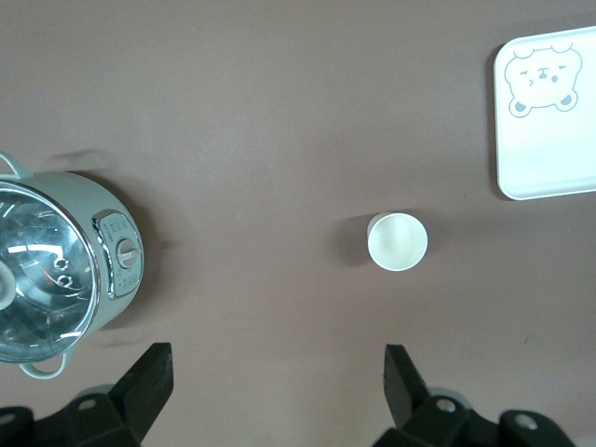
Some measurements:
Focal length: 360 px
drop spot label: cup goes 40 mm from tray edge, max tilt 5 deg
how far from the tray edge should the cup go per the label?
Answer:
The label says 40 mm from the tray edge.
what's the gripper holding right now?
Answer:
nothing, the jaws are empty
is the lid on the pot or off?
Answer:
The clear lid is on the pot.
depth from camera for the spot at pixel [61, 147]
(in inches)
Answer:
21.7 inches.
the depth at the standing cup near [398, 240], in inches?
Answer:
19.8 inches.
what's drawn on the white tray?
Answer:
a cartoon bear face
